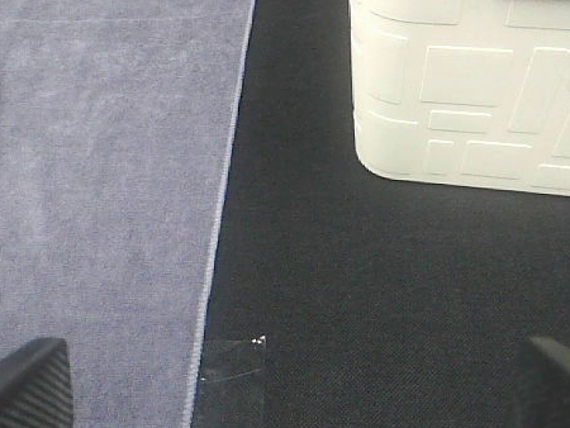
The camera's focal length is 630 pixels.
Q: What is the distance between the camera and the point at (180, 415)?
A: The distance from the camera to the point at (180, 415) is 35.8 centimetres.
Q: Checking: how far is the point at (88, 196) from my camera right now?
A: The range from the camera to the point at (88, 196) is 46.1 centimetres.
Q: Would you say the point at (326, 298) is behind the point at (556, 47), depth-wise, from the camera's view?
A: yes
